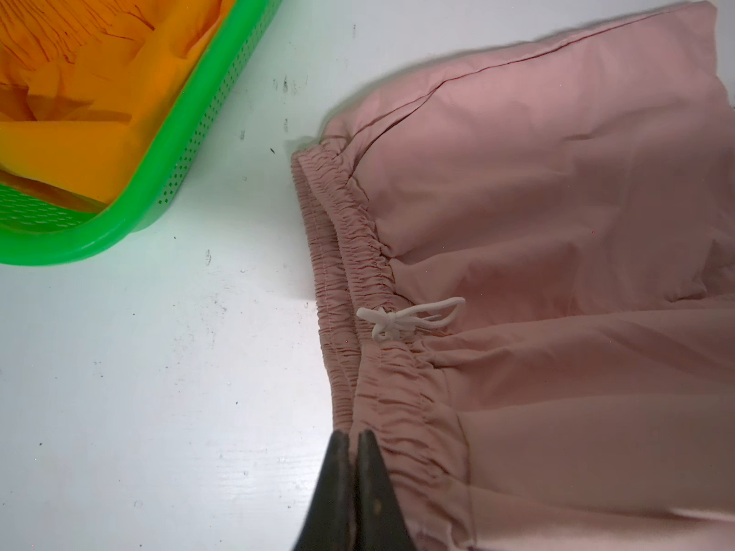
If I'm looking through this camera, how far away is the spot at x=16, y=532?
21.7 centimetres
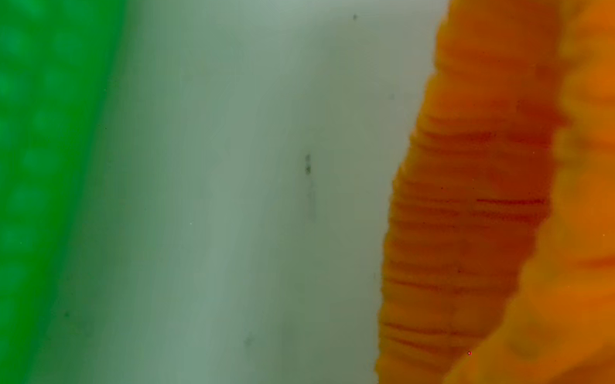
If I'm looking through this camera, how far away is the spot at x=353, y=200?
11.7 centimetres
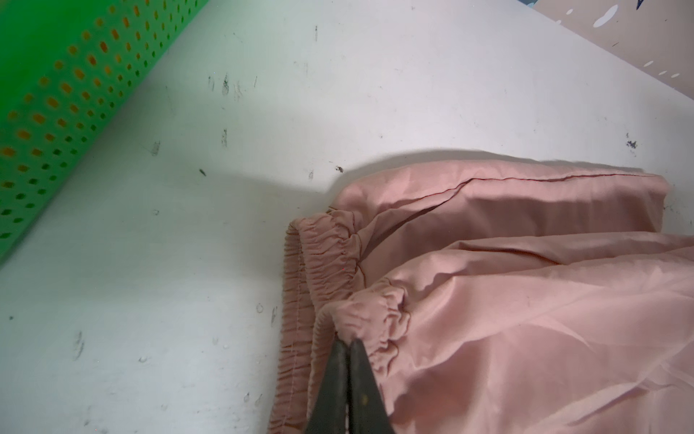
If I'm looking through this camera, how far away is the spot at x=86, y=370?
12.7 centimetres
